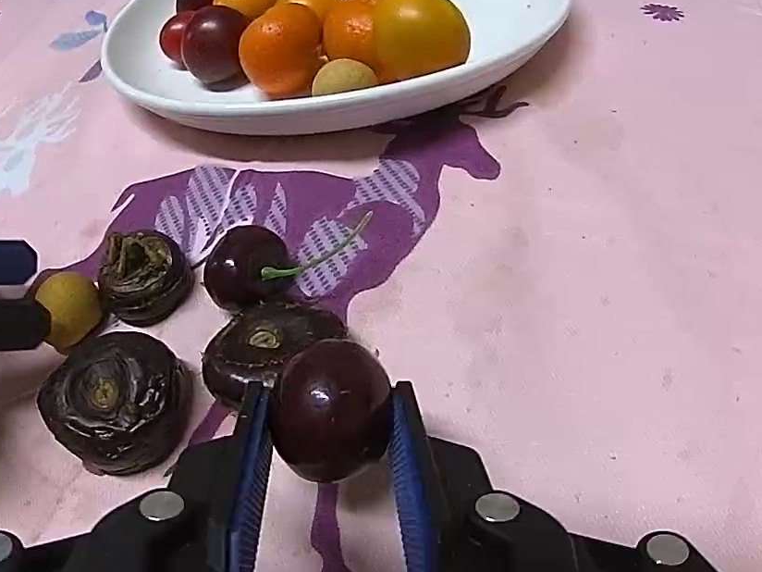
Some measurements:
Which is safer from a crop that removes the bottom part of the photo, the dark cherry seen at [331, 410] or the yellow longan? Answer: the yellow longan
A curtain drawn sideways across the camera's view hides the dark cherry seen at [331, 410] sooner than the yellow longan. Was it drawn from the right or left? Answer: right
If the photo is trimmed a little at a time from the bottom, which of the dark cherry seen at [331, 410] or the yellow longan gets cut off first? Answer: the dark cherry
Reading this photo right to left, which comes first, the dark cherry seen at [331, 410] or the yellow longan? Answer: the dark cherry
Were both items moved onto the same ray from the camera without changing their distances, which would be the occluded one, the yellow longan or the dark cherry seen at [331, 410]? Answer: the yellow longan
